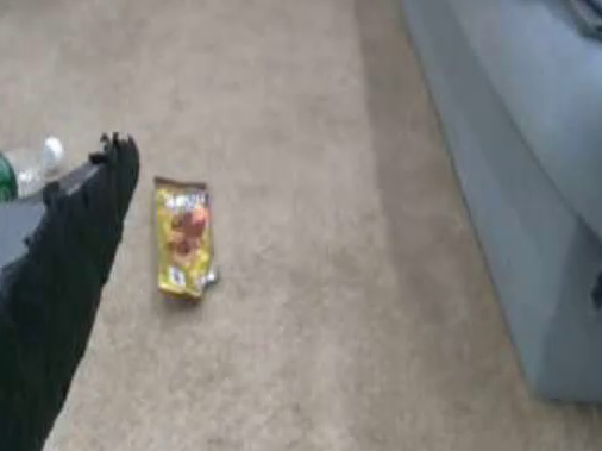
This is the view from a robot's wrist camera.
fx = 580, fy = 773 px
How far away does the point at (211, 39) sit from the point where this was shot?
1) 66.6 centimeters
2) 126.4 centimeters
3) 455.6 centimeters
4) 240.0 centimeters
2
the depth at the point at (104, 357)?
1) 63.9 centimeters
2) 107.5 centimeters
1
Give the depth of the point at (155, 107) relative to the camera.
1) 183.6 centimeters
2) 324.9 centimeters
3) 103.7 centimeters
3
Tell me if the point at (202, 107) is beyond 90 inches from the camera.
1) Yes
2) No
2
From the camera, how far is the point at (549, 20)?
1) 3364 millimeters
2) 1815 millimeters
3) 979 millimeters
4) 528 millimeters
4
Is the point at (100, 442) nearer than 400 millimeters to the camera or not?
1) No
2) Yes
1
